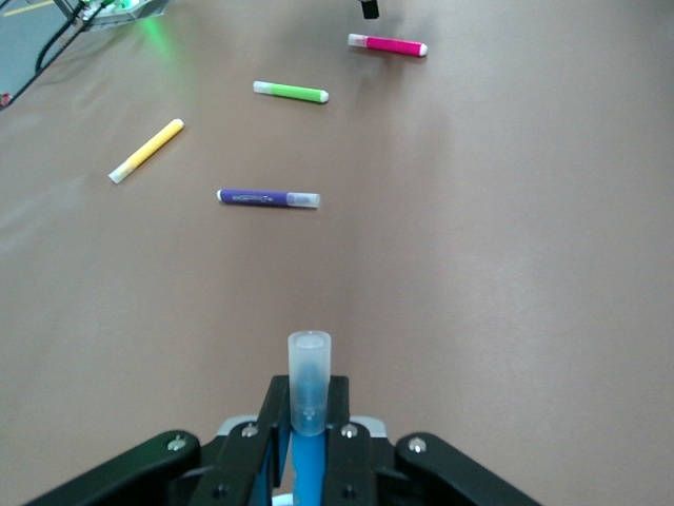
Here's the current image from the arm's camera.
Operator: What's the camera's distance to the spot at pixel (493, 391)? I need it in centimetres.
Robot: 30.5
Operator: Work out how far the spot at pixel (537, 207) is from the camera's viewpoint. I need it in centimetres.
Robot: 38.4
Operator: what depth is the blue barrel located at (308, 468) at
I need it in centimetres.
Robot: 14.6
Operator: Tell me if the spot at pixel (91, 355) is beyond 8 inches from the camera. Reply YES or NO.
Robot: YES
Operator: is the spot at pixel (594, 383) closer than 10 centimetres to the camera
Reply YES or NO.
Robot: NO
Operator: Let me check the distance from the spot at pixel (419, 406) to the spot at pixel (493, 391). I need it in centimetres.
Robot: 5.6
